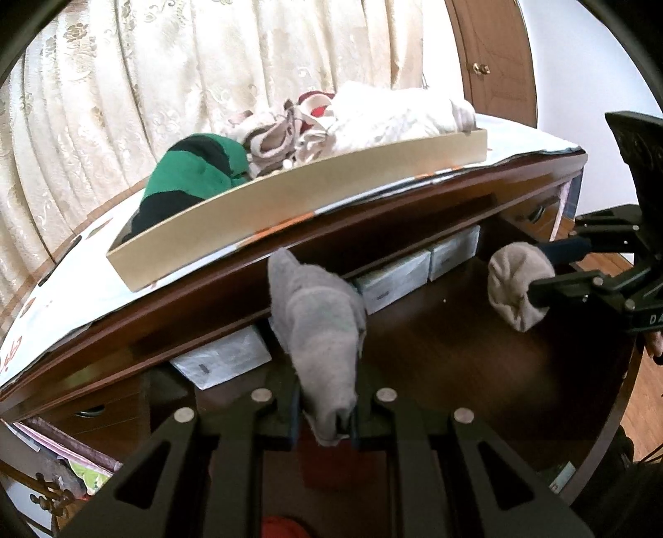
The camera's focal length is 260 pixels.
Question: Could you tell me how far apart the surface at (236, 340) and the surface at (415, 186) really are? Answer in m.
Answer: 0.197 meters

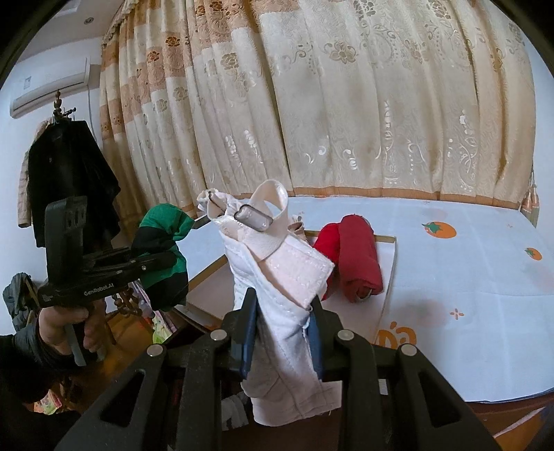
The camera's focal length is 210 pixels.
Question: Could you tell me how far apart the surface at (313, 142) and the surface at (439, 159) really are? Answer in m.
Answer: 0.402 meters

